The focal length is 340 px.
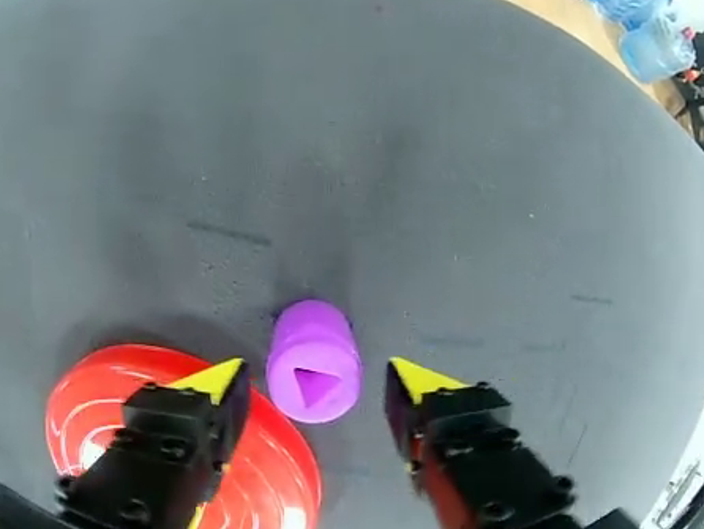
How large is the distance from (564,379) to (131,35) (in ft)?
1.104

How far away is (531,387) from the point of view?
0.170m

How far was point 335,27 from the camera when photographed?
0.141 meters

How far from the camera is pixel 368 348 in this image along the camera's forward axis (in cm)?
15.5

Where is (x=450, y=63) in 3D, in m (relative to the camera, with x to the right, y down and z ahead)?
(0.055, -0.106, 0.150)

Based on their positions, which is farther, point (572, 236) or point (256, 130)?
point (572, 236)

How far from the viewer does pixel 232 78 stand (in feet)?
0.452

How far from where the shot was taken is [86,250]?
13.4cm

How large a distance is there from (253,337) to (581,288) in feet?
0.620

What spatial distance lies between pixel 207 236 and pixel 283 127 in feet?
0.202

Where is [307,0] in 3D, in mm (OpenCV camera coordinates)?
(-22, -142, 138)

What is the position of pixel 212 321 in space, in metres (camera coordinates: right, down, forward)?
(-0.065, 0.027, 0.146)

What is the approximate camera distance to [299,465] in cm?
14.0

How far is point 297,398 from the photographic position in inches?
3.89

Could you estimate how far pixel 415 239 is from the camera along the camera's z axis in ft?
0.507

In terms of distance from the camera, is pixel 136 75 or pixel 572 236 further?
pixel 572 236

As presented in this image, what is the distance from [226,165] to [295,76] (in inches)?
2.16

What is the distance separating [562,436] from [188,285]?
0.839 feet

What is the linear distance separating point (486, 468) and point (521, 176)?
5.75 inches

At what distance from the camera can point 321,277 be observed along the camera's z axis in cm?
15.0
